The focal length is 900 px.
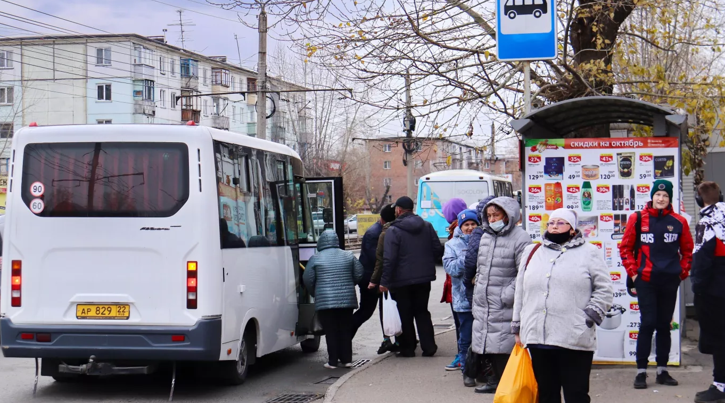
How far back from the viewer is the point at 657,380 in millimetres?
8421

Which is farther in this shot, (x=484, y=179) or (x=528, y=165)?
(x=484, y=179)

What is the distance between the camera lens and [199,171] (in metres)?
8.43

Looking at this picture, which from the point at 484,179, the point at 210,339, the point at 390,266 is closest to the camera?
the point at 210,339

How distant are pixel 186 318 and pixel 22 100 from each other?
37.1 meters

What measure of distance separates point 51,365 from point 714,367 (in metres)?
6.36

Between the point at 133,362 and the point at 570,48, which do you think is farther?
the point at 570,48

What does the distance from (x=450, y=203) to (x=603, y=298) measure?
4736 mm

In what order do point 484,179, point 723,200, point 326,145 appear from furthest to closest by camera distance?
point 326,145 > point 484,179 > point 723,200

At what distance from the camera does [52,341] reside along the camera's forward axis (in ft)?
27.8

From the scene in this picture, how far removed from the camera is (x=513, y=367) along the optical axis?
6220mm

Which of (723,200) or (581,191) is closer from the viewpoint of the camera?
(581,191)

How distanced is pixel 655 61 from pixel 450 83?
53.6ft

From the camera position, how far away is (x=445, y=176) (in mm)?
33348

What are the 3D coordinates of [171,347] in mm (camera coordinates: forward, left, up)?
(8335, 1759, -1349)

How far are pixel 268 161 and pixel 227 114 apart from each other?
188 feet

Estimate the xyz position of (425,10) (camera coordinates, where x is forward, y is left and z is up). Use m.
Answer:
(12.17, -0.85, 2.58)

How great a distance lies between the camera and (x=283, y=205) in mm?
10725

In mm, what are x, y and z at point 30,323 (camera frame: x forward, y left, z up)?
(8495, 3128, -1147)

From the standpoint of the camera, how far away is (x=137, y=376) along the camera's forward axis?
10.3 meters

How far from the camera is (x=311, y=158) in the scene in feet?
171

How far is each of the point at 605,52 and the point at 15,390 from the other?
840 centimetres

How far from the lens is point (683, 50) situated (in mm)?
24493
